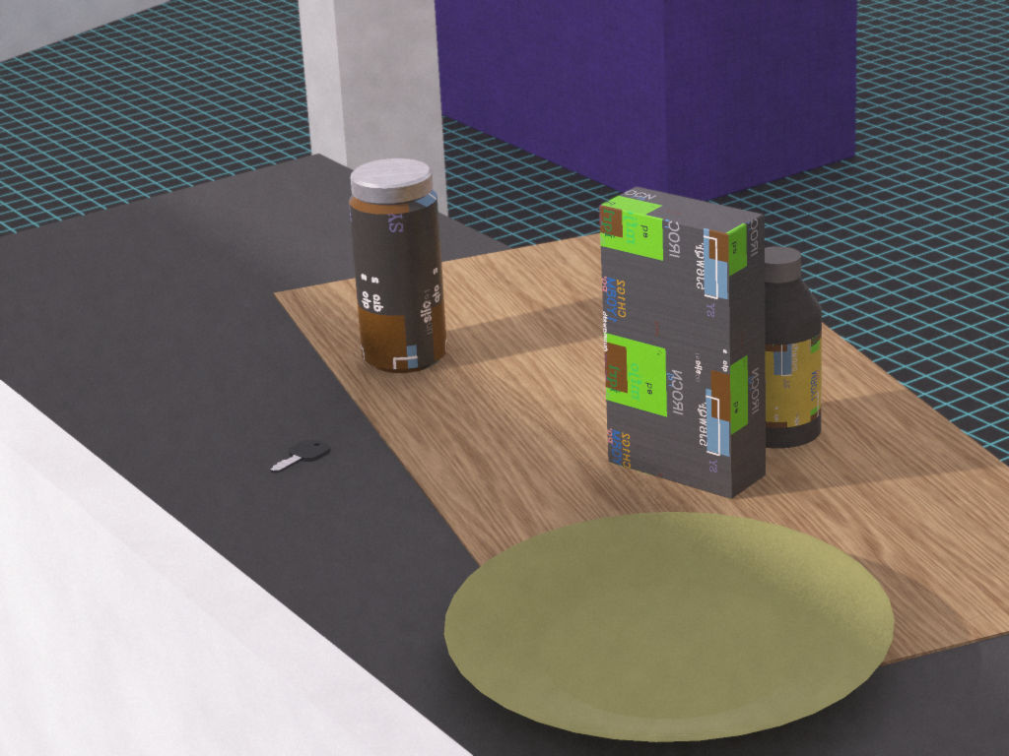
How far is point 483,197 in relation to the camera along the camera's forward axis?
14.699ft

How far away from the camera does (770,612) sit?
135.4 centimetres

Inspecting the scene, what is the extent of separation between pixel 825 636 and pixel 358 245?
49.6cm

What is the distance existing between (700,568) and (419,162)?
41.2cm

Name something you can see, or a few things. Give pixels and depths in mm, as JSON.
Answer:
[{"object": "jar", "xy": [397, 265], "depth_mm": 1647}, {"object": "key", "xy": [302, 454], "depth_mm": 1576}]

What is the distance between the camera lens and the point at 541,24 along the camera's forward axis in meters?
4.527

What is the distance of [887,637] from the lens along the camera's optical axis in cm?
128.5

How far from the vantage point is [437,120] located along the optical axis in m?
3.059

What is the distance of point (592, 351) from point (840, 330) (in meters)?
2.190

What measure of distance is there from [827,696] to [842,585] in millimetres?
121

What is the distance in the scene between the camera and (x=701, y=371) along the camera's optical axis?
1467 millimetres

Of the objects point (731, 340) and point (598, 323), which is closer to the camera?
point (731, 340)

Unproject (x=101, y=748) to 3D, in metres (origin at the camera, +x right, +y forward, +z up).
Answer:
(-0.137, 0.812, -0.126)

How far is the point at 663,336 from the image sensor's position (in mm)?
1476

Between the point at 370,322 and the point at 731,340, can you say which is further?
the point at 370,322

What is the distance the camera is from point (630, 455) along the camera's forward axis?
1.530 metres

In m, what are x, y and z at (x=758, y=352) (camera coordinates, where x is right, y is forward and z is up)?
(0.156, 1.474, 0.015)

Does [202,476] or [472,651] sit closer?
[472,651]
